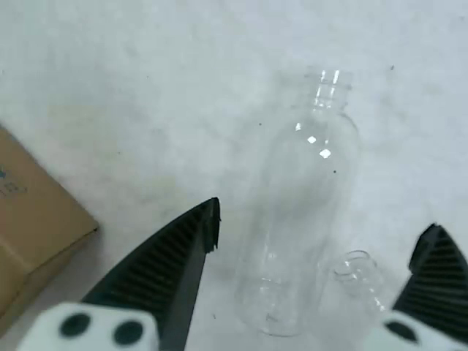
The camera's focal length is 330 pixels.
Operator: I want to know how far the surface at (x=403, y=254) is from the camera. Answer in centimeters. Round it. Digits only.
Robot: 17
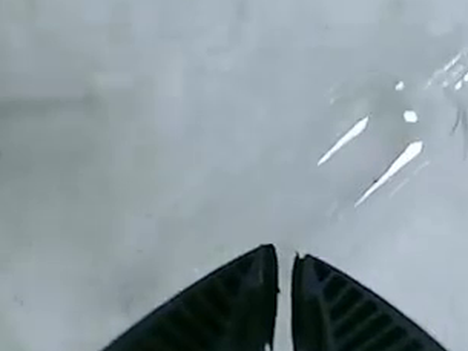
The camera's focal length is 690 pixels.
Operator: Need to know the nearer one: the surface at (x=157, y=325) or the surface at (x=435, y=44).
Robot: surface at (x=157, y=325)
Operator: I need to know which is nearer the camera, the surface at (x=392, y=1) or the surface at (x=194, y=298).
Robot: surface at (x=194, y=298)
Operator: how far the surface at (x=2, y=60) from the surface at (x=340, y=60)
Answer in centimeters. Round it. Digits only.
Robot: 10
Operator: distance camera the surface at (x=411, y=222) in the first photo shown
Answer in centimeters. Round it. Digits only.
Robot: 16
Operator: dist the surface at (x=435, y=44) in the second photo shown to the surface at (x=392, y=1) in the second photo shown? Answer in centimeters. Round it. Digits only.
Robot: 2
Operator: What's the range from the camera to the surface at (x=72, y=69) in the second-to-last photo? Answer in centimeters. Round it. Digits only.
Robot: 18
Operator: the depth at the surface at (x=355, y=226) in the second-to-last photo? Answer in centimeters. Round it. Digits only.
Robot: 17
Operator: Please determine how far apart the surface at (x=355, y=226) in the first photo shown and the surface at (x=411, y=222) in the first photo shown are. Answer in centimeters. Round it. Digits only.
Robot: 3
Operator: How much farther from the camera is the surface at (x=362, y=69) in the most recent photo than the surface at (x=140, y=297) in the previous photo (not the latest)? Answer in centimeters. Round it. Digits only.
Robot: 13
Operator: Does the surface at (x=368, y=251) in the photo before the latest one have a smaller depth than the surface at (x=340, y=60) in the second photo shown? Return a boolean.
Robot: true
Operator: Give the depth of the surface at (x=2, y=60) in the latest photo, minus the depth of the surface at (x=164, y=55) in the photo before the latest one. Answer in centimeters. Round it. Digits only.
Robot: 5
